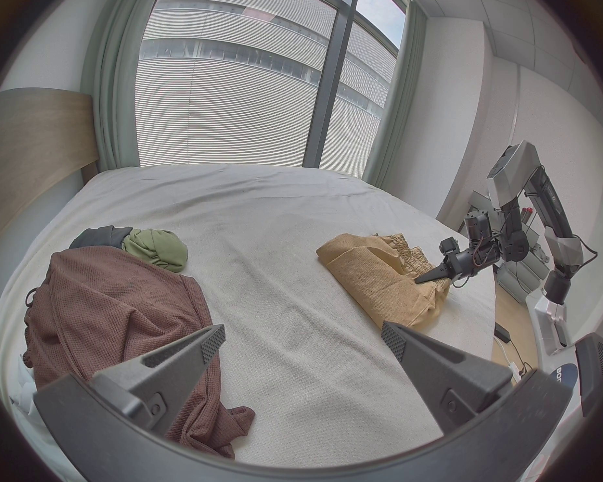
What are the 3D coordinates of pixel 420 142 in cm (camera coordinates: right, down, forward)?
(134.9, -111.0, 149.2)

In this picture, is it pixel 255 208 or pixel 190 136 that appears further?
pixel 190 136

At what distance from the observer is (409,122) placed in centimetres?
151.0

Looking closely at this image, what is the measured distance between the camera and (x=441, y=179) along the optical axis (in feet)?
4.764

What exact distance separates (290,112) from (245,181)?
2.989 feet

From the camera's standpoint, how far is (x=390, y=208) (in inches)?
33.46

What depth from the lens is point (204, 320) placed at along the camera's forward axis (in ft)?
0.611

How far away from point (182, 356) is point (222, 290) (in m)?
0.211

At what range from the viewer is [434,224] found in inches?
32.34

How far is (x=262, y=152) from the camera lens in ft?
4.004

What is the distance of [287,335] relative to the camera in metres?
0.212

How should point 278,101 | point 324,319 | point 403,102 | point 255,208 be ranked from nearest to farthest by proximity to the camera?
point 324,319 → point 255,208 → point 278,101 → point 403,102

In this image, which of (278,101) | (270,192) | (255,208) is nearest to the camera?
(255,208)

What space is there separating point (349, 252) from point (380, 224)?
0.364m

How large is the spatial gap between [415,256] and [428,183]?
179.0 cm

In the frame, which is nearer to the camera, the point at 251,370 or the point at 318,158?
the point at 251,370

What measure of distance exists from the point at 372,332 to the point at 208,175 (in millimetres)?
835

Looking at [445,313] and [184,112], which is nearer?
[445,313]

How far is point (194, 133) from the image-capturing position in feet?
2.856

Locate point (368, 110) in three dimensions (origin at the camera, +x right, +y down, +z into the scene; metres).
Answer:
(0.684, -1.318, 1.379)

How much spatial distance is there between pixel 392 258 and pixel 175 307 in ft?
1.264

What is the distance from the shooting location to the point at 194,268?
26.5 cm

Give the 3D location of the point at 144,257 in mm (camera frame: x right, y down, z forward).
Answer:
(-259, 27, 214)
